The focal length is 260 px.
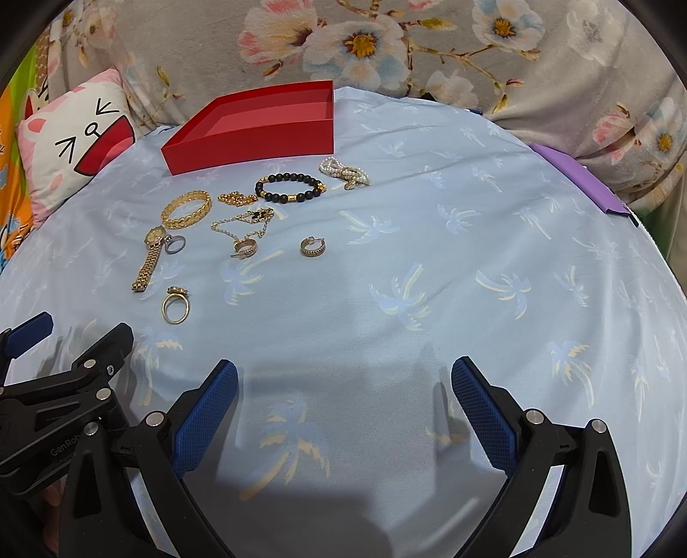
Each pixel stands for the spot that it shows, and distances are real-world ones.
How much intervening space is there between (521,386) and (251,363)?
0.489 ft

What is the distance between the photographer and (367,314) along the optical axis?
0.151m

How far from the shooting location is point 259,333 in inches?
5.62

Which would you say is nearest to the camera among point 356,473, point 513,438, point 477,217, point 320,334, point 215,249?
point 513,438

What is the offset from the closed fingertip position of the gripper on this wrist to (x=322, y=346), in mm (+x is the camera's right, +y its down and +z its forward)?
(-13, -6, 9)

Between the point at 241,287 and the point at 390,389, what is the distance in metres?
0.112

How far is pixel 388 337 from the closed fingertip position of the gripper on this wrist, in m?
0.028

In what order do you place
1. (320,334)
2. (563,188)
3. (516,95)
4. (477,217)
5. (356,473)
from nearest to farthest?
(356,473)
(320,334)
(477,217)
(563,188)
(516,95)

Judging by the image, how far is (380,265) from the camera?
178 mm

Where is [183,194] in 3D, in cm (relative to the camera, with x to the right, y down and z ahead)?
(-17.6, -10.3, 24.0)

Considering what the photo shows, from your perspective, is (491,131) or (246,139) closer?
(246,139)

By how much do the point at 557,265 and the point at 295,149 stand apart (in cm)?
31.9

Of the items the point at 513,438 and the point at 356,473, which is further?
the point at 356,473

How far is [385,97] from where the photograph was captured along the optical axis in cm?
44.8

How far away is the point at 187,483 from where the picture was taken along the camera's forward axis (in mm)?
84

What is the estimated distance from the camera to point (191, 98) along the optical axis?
1.490ft

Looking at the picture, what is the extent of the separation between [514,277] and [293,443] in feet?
0.599

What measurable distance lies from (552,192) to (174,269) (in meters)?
0.472

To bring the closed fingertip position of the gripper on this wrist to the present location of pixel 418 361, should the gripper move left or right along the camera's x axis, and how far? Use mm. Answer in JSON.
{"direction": "right", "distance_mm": 37}

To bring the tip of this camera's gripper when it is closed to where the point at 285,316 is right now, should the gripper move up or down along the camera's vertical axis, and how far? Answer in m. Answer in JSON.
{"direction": "up", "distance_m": 0.020}

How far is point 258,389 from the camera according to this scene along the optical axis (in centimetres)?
12.1

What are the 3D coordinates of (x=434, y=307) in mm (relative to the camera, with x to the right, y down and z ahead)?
(54, 11, 154)

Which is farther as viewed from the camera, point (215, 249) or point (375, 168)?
point (375, 168)

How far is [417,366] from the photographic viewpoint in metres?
0.130

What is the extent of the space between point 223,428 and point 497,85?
0.712 metres

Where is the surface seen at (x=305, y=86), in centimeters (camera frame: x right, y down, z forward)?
(-7.6, -39.2, 40.3)

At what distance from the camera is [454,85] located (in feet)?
1.392
